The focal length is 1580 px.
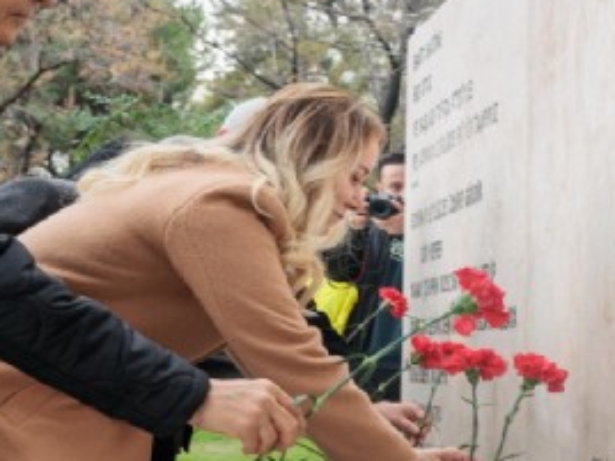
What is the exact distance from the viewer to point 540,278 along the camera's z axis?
3404 millimetres

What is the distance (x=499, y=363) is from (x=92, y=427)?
719 mm

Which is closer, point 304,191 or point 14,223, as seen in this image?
point 304,191

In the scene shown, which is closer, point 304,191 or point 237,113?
point 304,191

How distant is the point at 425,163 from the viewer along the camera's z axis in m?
4.85

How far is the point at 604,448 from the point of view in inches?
112

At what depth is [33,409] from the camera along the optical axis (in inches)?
93.1

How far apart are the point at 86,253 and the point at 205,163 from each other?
0.85 feet

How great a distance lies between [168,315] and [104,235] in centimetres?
18

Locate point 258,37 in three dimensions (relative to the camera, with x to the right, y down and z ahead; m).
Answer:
(-0.61, -2.36, 19.53)

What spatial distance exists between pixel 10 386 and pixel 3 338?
1.32ft

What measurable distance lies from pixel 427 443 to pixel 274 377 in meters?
2.18

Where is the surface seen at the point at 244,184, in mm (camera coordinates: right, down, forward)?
(-99, -72, 2488)

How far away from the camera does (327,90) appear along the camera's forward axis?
282 cm

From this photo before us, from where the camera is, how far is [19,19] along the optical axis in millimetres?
2260

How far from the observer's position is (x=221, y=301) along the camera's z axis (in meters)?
2.45

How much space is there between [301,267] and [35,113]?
17.8 metres

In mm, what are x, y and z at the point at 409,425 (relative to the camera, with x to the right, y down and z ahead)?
(220, 420, 3382)

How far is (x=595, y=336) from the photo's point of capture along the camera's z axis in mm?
2960

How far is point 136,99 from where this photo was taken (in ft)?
60.5
